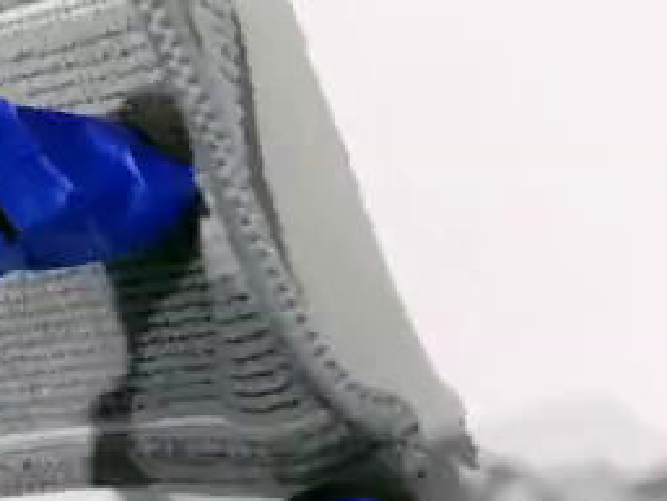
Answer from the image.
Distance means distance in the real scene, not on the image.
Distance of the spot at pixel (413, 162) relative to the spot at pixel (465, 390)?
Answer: 2.7 cm
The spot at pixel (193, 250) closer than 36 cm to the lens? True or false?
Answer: True
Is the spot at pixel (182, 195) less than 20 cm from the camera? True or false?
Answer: True
